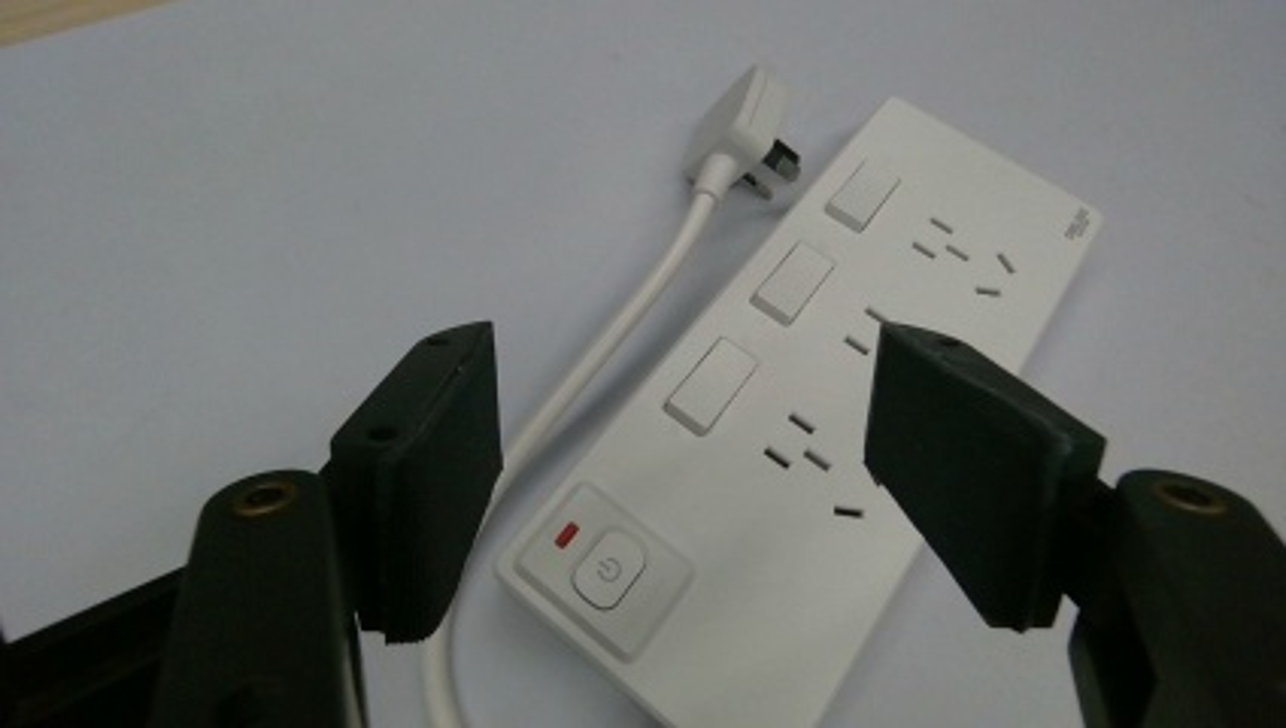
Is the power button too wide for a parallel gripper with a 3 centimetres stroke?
No.
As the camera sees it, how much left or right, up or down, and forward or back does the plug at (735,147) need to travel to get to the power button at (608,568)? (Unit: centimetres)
Left: 4.0 centimetres, down: 12.4 centimetres, back: 5.4 centimetres.
